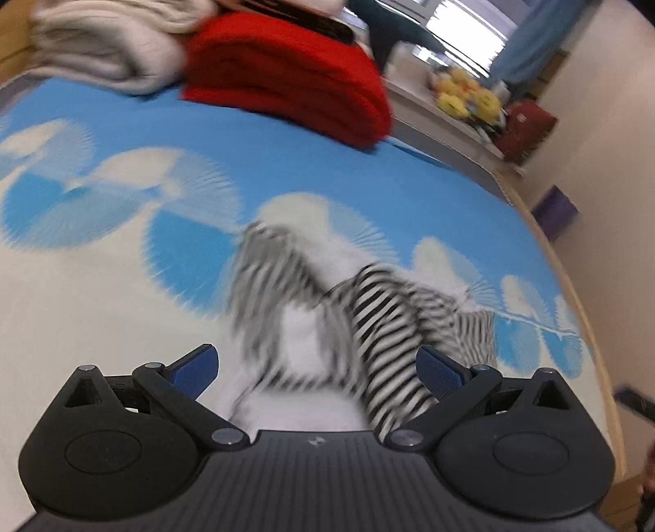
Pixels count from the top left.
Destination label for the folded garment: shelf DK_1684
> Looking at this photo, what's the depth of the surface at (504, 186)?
about 128.7 cm
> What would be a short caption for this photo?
Robot gripper over a bed
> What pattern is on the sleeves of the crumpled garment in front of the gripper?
The sleeves have dark and white stripes.
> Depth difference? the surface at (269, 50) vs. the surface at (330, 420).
about 25.5 cm
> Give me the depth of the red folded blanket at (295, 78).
about 62.1 cm
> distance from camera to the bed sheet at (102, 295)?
about 29.1 cm
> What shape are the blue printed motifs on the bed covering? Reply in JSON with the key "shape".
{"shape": "fan"}
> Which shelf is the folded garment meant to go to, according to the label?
Shelf DK_1684
